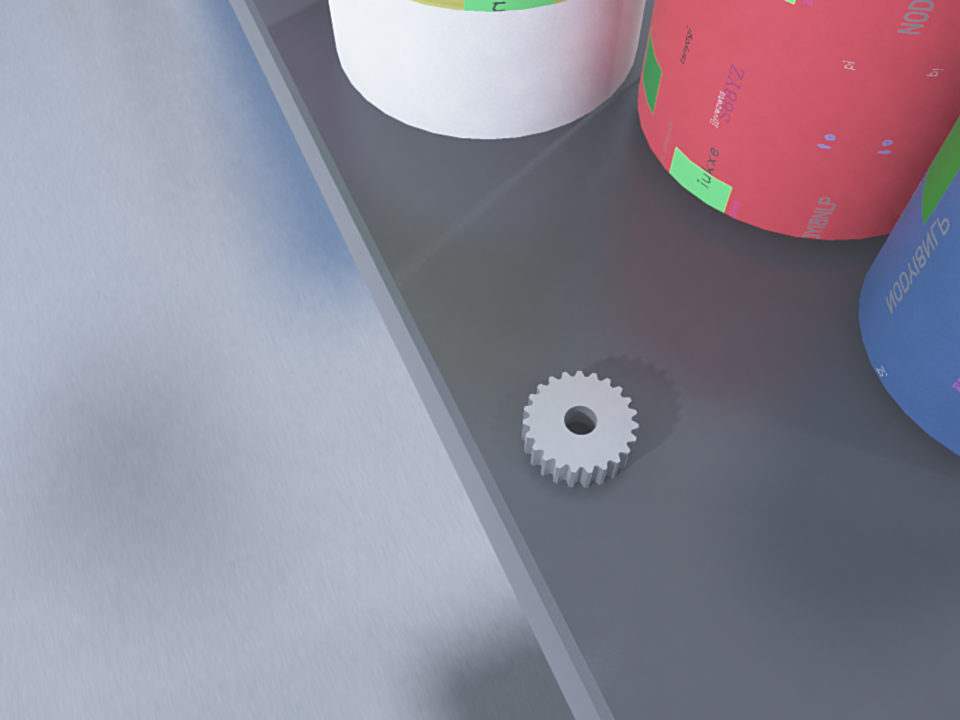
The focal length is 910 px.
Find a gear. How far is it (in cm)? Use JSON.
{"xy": [573, 448], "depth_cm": 18.6}
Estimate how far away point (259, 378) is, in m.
0.99
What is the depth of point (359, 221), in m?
0.23
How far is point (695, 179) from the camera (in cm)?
22.1
